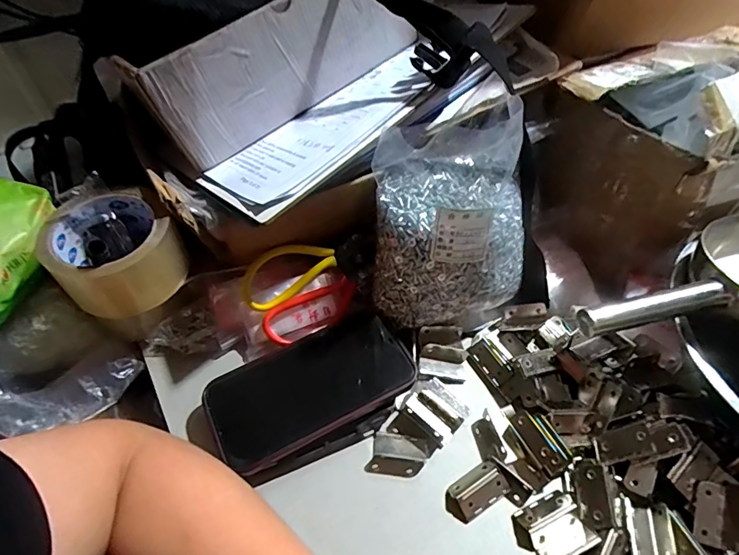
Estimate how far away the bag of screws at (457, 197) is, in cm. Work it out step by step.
Edges: (517, 96), (399, 324)
Real size: about 22.6 cm
Size in the image = sqrt((517 - 399)^2 + (324 - 96)^2) = 257 px
Focal length: about 470 px
Depth = focal length * real size / size in the image = 470 * 22.6 / 257 = 41.3 cm
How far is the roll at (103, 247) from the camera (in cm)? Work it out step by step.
Edges: (69, 201), (159, 306)
Real size: about 11.4 cm
Size in the image = sqrt((159 - 69)^2 + (306 - 201)^2) = 138 px
Depth = focal length * real size / size in the image = 470 * 11.4 / 138 = 38.8 cm
